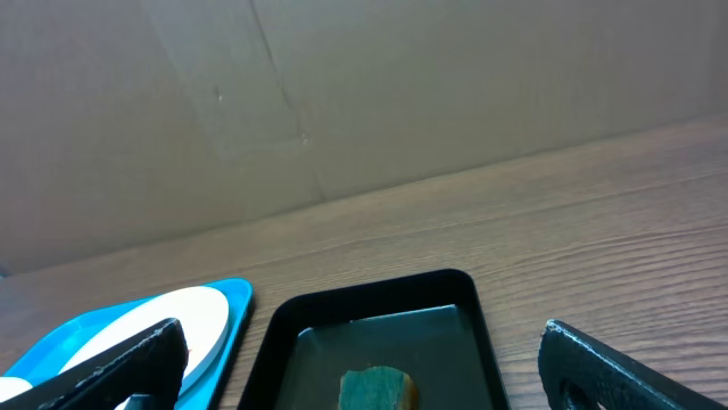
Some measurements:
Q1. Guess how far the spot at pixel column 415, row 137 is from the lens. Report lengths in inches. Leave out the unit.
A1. 23.2

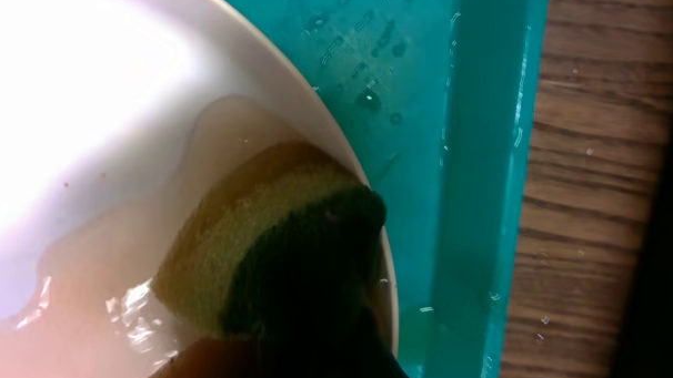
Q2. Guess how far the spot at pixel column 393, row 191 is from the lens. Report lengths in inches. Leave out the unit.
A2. 4.1

